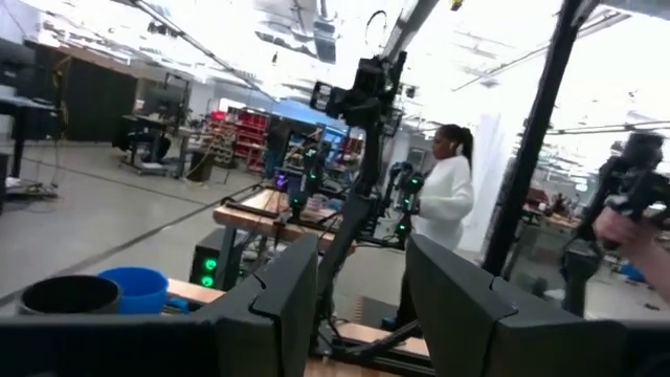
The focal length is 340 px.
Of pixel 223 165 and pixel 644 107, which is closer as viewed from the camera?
pixel 644 107

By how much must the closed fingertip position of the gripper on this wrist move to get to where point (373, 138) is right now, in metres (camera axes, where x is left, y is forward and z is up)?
(-0.061, 0.563, 0.123)

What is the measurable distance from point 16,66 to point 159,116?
218.6 centimetres

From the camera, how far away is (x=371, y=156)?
2.243 feet

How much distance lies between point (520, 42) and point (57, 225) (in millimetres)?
5073

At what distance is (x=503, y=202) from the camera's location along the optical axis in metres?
0.73

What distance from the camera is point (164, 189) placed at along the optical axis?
4.98 metres

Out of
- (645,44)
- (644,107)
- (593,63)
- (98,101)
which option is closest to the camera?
(645,44)

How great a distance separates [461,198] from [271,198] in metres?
1.26

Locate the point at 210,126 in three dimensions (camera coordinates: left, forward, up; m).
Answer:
(2.080, 5.569, 1.072)

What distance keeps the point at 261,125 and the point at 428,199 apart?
4.17 meters

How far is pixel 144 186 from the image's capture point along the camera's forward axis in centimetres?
485.1

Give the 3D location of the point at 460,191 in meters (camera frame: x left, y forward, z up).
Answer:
(-0.730, 2.010, 0.001)

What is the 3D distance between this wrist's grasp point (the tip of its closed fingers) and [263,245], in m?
2.82

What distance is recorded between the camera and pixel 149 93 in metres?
5.30

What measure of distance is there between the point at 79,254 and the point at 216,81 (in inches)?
141.73

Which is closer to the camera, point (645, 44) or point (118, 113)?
point (645, 44)

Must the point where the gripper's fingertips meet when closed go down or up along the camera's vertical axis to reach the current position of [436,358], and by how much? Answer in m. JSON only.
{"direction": "down", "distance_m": 0.022}

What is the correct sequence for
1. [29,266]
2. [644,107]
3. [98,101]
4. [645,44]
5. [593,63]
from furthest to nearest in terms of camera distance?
[98,101], [644,107], [593,63], [645,44], [29,266]

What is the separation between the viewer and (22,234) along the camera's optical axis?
8.856 ft

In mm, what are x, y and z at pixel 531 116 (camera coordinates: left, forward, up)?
(-394, 683, 151)

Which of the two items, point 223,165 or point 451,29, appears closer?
point 451,29

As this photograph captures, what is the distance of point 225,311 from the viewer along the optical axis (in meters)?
0.06

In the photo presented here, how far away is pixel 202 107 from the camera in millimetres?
5491

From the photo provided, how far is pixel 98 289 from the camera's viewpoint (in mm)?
348

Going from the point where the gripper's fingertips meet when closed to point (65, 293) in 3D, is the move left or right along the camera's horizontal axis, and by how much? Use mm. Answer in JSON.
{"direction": "left", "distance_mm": 283}

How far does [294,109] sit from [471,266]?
5634 millimetres
